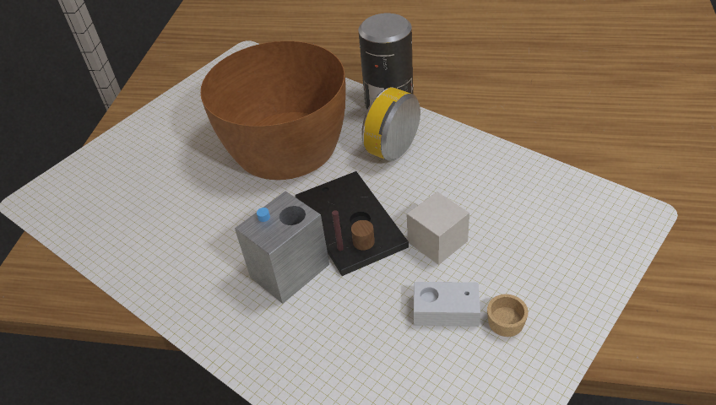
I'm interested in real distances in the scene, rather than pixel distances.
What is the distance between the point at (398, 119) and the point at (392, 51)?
9.1 centimeters.
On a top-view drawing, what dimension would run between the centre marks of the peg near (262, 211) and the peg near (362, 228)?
9.7 centimeters.
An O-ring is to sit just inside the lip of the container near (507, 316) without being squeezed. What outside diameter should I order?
3.1 centimeters.
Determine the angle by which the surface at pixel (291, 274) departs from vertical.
0 degrees.
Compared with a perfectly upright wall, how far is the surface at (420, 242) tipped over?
0 degrees.
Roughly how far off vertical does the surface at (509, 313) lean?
89 degrees.
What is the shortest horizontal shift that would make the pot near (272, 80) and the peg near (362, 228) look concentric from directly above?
20.8 centimeters.
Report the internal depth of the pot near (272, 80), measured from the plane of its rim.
9.9 centimeters.
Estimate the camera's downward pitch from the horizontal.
45 degrees.
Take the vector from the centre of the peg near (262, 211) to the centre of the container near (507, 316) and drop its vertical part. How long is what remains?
24.6 centimeters.
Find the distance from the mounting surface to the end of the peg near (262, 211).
0.8 centimeters.
